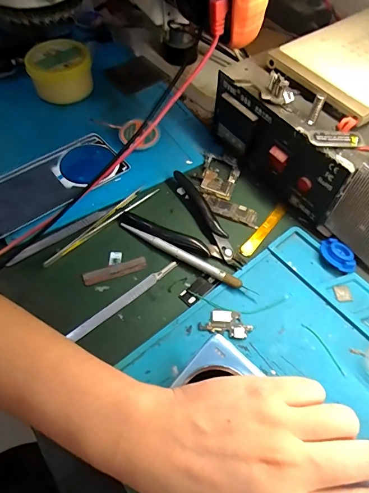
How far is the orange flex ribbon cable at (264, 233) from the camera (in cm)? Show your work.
Edges: (283, 206), (242, 255)
Physical span across the line of sight ≈ 6.3 cm
Span in the image = √((283 − 242)² + (255 − 206)²) = 64 px
Focal length ≈ 360 px
Depth = focal length × physical span ÷ span in the image = 360 × 6.3 ÷ 64 = 35.4 cm
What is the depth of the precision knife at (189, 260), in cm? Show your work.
Edges: (120, 223), (243, 287)
Physical span across the line of sight ≈ 12.7 cm
Span in the image = √((243 − 120)² + (287 − 223)²) = 139 px
Depth = focal length × physical span ÷ span in the image = 360 × 12.7 ÷ 139 = 32.9 cm
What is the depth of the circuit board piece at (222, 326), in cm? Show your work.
Edges: (199, 323), (247, 336)
Physical span across the line of sight ≈ 4.1 cm
Span in the image = √((247 − 199)² + (336 − 323)²) = 50 px
Depth = focal length × physical span ÷ span in the image = 360 × 4.1 ÷ 50 = 29.5 cm
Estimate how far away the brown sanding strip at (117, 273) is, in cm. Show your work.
Edges: (82, 281), (146, 261)
Physical span across the line of sight ≈ 6.0 cm
Span in the image = √((146 − 82)² + (281 − 261)²) = 67 px
Depth = focal length × physical span ÷ span in the image = 360 × 6.0 ÷ 67 = 32.2 cm
